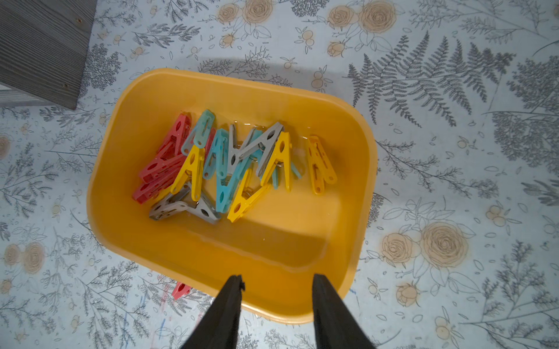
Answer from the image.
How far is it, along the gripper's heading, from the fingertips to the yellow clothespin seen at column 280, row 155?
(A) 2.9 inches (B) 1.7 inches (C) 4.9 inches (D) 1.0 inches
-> (C)
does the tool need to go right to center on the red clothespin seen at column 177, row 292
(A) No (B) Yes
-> (A)
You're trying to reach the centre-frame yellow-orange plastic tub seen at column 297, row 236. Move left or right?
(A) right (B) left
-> (A)
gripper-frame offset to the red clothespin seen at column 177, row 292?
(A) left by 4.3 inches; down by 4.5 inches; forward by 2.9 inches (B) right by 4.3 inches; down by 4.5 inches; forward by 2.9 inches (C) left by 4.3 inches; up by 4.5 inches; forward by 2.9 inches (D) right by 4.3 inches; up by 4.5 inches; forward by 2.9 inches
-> (A)
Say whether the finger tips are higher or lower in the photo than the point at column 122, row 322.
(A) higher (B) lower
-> (A)
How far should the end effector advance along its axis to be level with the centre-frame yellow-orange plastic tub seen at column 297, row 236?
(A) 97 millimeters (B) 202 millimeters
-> (A)
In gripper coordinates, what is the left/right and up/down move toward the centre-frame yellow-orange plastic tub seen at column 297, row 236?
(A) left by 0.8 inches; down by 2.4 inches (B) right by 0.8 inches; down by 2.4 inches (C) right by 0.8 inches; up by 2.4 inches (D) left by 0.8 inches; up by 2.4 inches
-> (B)
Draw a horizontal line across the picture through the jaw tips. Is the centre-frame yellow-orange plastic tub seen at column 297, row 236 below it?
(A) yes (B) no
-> (B)
